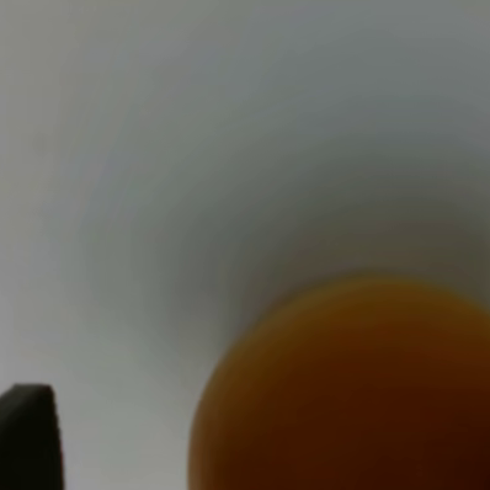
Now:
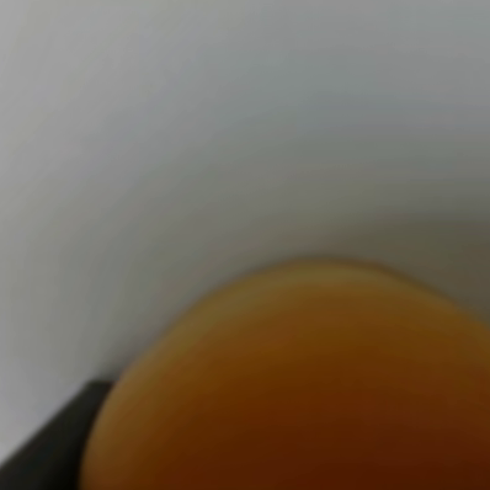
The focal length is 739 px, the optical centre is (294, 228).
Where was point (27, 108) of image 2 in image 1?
[120, 163]
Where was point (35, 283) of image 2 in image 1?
[115, 293]
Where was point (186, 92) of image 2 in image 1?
[233, 153]
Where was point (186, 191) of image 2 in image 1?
[230, 224]
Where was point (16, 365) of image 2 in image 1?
[96, 357]
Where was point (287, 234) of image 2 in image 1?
[303, 258]
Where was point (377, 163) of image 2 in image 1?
[370, 205]
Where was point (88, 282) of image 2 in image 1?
[154, 292]
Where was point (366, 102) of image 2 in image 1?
[361, 161]
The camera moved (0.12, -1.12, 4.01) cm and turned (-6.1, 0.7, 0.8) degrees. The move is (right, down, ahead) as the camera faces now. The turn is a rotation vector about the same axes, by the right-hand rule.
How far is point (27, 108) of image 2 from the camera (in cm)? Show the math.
In image 1: (120, 163)
Lens distortion: small
Corrected for the turn = (120, 163) rotated by (6.1, -0.7, -0.8) degrees = (106, 85)
Parallax in x = 106 − 27 = 79 px
Pixels from centre = 106 − 294 = -188 px
Depth = (focal length × move right − pixels from centre × move ahead) / parallax = (739 × 0.12 − (-188) × 4.01) / 79 = (88.68 − (-753.88)) / 79 = 842.56 / 79 = 10.7 cm
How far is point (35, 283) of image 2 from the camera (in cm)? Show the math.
In image 1: (115, 293)
Lens distortion: small
Corrected for the turn = (115, 293) rotated by (6.1, -0.7, -0.8) degrees = (106, 217)
Parallax in x = 106 − 35 = 71 px
Pixels from centre = 106 − 294 = -188 px
Depth = (focal length × move right − pixels from centre × move ahead) / parallax = (739 × 0.12 − (-188) × 4.01) / 71 = (88.68 − (-753.88)) / 71 = 842.56 / 71 = 11.9 cm
